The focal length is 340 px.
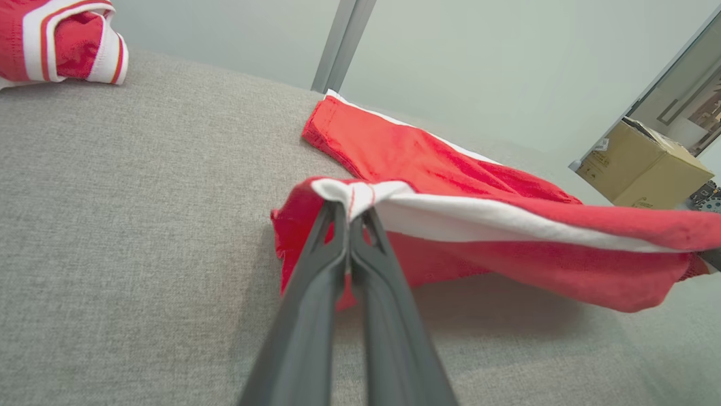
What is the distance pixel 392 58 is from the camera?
70.9cm

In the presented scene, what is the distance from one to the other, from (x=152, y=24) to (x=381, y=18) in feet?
1.35

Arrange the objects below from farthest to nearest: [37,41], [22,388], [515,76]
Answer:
1. [515,76]
2. [37,41]
3. [22,388]

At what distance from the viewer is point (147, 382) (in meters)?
0.13

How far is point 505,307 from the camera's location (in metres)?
0.25

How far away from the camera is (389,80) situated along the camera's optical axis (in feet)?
2.46

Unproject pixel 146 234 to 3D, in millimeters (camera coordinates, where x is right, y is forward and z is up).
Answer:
(-111, 164, -17)

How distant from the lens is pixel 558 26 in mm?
748

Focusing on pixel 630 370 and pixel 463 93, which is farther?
pixel 463 93

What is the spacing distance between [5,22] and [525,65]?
906 mm

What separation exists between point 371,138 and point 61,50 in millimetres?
248

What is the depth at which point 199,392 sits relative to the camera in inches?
5.20

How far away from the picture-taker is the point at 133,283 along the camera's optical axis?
0.15 m

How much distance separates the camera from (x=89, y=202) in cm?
16.2

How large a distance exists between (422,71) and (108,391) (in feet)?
2.53

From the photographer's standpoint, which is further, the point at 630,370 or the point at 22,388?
the point at 630,370

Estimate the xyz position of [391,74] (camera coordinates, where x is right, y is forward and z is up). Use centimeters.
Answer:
(6.9, 73.7, 28.7)

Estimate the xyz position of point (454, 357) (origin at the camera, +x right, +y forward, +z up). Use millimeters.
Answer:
(54, 198, -89)

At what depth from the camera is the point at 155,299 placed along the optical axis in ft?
0.48

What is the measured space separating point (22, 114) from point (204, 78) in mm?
153

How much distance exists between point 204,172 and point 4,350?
0.13 metres

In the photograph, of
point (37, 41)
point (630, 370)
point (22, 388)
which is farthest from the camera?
point (630, 370)

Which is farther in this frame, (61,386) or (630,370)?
(630,370)
